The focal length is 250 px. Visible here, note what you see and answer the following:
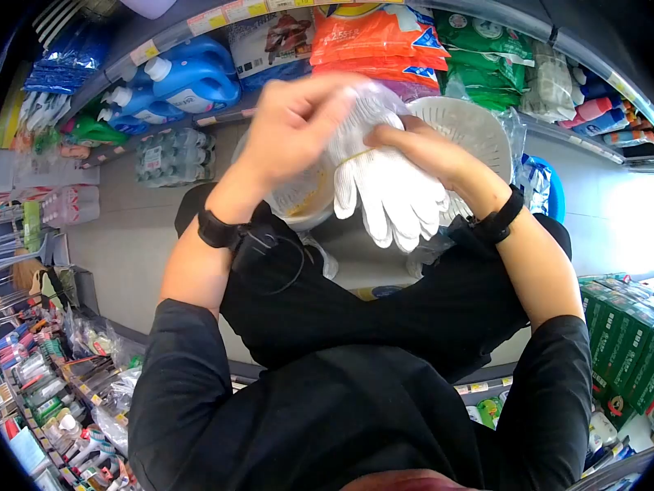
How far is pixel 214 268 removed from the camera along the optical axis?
11.34 inches

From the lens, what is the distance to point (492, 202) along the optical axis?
0.764 feet

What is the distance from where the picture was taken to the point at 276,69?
56.2 centimetres

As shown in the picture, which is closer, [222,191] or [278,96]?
[278,96]

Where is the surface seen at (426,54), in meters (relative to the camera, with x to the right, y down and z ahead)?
(0.201, -0.396, 0.376)

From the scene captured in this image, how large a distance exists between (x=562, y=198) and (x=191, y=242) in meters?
0.987

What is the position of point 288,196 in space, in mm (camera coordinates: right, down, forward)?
(-105, -134, 670)

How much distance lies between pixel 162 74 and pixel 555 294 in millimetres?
829

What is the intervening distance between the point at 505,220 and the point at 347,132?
0.715 ft

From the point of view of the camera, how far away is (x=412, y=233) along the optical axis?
0.990 ft

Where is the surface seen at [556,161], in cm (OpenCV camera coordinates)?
(141.0, -51.2, 98.4)

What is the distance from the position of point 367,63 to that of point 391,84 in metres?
0.093

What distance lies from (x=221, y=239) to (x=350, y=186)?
0.556 ft

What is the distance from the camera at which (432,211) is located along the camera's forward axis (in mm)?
288

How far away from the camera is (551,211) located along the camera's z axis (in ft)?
1.828

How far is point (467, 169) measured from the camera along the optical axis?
0.785ft

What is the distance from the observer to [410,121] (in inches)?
11.30

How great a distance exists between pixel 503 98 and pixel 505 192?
0.521 metres

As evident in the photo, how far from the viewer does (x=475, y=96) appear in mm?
501
